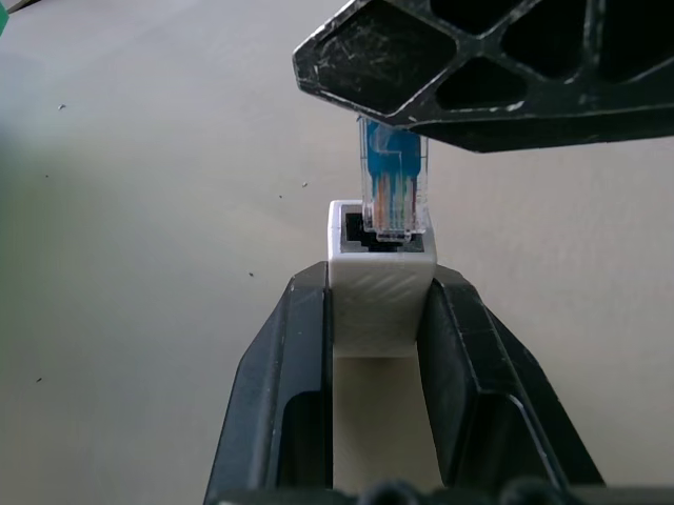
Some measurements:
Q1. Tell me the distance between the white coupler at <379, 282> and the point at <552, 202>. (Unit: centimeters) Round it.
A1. 8cm

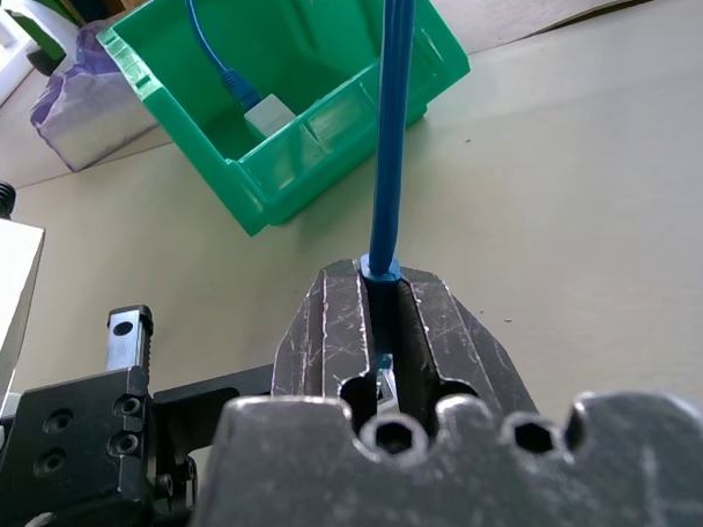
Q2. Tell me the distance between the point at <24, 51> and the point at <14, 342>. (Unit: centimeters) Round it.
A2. 66cm

